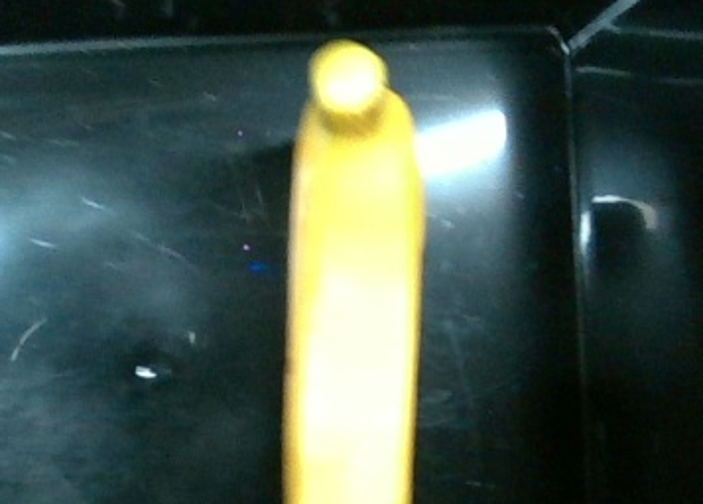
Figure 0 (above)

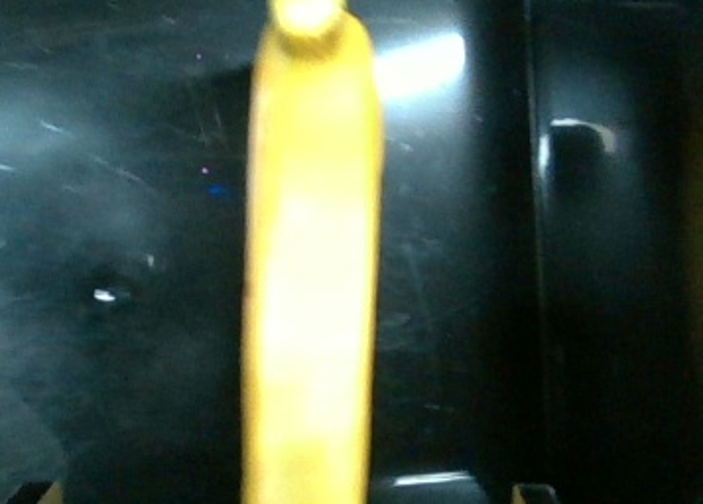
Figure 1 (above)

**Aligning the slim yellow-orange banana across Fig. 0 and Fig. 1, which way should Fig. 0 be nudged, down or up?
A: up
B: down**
A

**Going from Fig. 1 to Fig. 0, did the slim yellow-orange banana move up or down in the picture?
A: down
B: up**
A

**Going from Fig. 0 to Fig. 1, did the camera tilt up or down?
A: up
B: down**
B

